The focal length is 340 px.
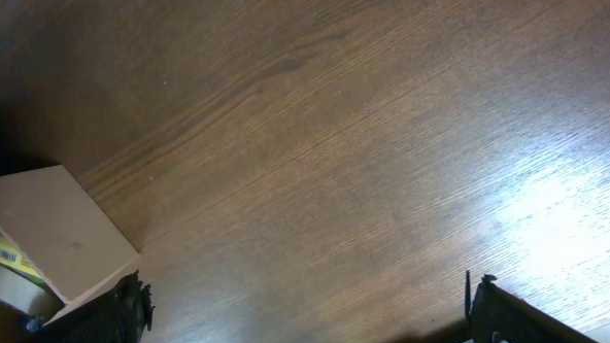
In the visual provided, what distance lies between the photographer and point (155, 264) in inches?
15.13

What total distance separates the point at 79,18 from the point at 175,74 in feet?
0.374

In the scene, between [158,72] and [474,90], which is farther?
[158,72]

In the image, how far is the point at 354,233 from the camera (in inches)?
13.62

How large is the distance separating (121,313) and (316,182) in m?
0.267

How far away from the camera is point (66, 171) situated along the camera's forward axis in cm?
37.1

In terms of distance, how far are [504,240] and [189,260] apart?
33.5 centimetres

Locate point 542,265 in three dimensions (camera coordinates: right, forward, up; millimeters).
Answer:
(238, 327, -94)

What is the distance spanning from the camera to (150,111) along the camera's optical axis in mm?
349

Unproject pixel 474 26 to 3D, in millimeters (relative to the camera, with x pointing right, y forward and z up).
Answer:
(151, 295, 129)

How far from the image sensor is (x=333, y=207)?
34.4 cm

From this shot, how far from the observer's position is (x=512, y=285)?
0.335m

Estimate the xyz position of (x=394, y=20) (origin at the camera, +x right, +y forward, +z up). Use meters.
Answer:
(0.081, 0.303, 0.137)

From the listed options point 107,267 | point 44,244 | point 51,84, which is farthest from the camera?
point 51,84

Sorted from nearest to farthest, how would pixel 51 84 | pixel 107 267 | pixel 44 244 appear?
pixel 44 244 < pixel 107 267 < pixel 51 84

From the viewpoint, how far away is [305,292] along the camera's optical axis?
367mm

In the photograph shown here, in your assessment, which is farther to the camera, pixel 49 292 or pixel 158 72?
pixel 49 292

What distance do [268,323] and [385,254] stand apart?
0.518 feet

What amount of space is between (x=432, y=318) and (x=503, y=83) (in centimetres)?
24.8

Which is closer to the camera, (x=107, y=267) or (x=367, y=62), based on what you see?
(x=367, y=62)

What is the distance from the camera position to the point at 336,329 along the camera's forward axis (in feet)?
1.216

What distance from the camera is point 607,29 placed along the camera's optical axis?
0.282 metres

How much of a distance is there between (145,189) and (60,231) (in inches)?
3.36
